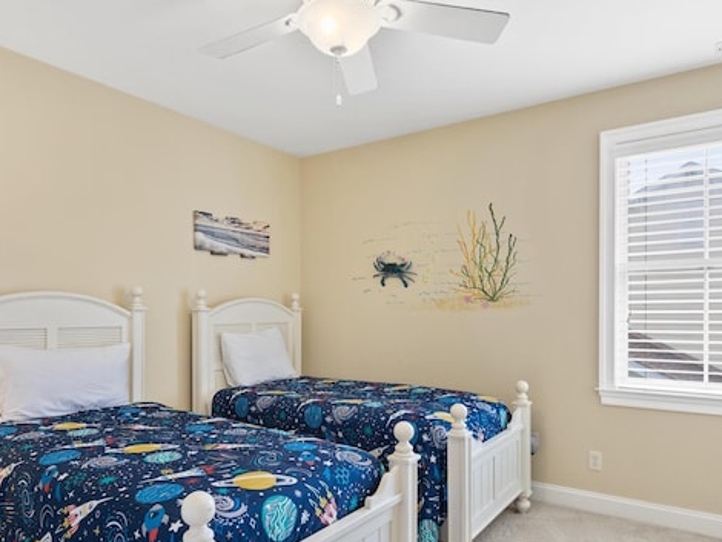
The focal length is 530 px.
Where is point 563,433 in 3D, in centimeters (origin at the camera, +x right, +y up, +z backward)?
(126, -102, -327)

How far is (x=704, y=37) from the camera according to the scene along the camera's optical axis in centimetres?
268

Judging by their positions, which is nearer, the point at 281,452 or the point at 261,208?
the point at 281,452

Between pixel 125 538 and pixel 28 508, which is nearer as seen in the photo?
pixel 125 538

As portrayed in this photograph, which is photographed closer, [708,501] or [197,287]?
[708,501]

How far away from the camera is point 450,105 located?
3479 millimetres

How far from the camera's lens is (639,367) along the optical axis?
3138 mm

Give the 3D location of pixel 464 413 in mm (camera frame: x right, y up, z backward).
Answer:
(468, -649, -2369)

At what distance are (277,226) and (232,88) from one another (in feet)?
4.45

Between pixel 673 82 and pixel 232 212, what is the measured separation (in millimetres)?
2897

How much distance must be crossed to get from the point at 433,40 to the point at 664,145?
4.86ft

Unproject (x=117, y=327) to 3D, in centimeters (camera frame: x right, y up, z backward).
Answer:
(-142, -34, -304)

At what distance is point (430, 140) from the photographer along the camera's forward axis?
12.9 ft

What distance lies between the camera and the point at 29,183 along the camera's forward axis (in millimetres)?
2775

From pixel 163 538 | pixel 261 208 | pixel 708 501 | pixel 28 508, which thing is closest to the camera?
pixel 163 538

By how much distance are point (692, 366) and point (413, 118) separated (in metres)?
2.28

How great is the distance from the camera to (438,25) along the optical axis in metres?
2.07

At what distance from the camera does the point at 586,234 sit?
129 inches

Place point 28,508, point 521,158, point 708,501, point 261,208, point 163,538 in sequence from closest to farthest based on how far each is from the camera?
point 163,538 < point 28,508 < point 708,501 < point 521,158 < point 261,208

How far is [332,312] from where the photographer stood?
14.3ft

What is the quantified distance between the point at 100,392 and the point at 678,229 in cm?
328

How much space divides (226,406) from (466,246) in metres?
1.93

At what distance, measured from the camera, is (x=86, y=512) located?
1.47 m
